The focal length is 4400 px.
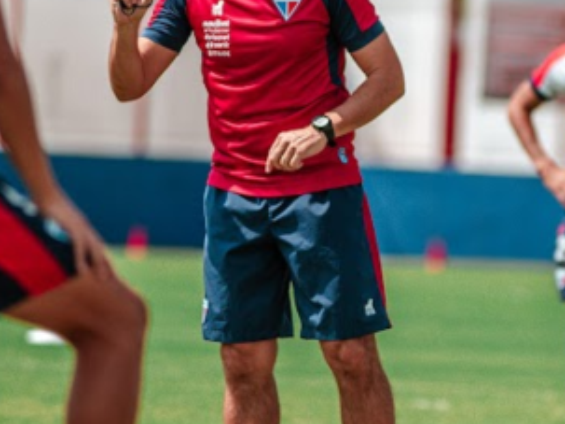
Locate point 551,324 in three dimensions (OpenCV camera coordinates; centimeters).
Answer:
(213, 89, 3487)

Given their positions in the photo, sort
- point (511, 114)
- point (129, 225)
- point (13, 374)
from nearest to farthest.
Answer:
point (511, 114), point (13, 374), point (129, 225)

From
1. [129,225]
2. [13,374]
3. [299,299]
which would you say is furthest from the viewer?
[129,225]

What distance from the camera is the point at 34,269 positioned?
982 centimetres

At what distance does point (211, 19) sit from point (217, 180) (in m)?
0.54

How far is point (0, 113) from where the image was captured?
966 cm

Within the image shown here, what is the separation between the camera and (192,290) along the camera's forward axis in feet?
123

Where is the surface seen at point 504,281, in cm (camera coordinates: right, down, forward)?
(212, 66, 4199)

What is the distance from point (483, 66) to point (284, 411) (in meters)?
32.1

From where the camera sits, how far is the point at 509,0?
56751 mm

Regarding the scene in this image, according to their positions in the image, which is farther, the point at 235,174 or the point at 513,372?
the point at 513,372

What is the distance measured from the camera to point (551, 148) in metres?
51.3

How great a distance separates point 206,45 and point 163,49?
9.5 inches

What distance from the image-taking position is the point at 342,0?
14.3m

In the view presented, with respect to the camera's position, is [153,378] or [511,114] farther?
[153,378]

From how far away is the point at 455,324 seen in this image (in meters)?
33.8

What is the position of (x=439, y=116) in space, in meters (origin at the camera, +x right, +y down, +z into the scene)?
(2.05, -1.25, 57.72)

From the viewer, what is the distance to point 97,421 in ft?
33.2

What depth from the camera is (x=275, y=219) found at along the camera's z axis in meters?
14.4

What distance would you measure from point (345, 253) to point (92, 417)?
4.20m

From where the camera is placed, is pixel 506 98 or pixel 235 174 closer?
pixel 235 174

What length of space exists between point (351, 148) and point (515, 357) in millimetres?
15505

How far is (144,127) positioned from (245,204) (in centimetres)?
4385
